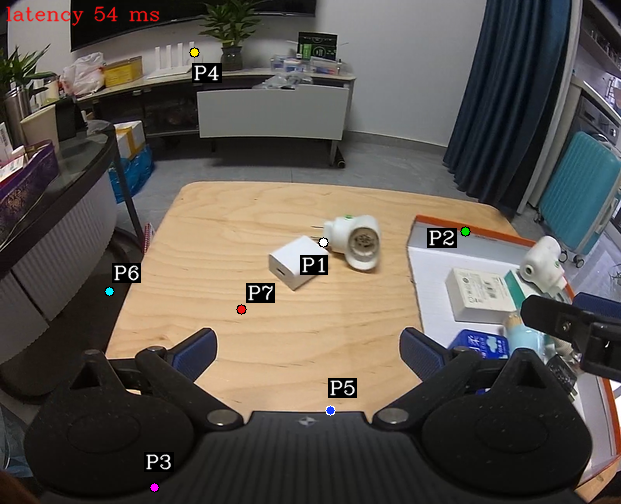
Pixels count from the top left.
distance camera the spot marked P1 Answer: 0.328 m
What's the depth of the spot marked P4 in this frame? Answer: 1.093 m
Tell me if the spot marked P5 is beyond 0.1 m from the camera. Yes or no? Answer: yes
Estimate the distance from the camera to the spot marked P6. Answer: 0.682 m
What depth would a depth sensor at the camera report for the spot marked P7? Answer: 0.271 m
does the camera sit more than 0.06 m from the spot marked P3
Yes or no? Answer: no
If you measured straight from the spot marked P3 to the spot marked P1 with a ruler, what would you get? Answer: 0.303 m
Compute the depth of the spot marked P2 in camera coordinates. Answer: 0.332 m
